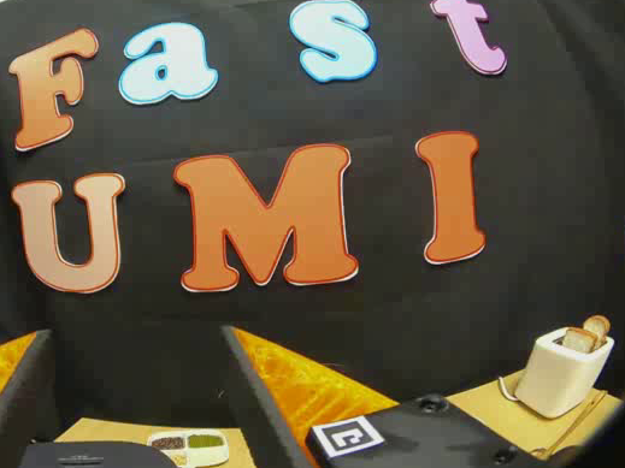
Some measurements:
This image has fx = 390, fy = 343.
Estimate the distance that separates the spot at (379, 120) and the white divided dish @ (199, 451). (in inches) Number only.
34.0
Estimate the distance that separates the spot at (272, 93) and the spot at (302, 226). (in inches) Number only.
13.1
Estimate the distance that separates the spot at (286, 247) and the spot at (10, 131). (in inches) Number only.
31.6
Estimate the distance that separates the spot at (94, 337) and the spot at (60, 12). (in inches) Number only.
41.1
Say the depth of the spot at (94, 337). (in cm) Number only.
76.5
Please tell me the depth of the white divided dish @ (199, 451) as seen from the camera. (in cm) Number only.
66.2
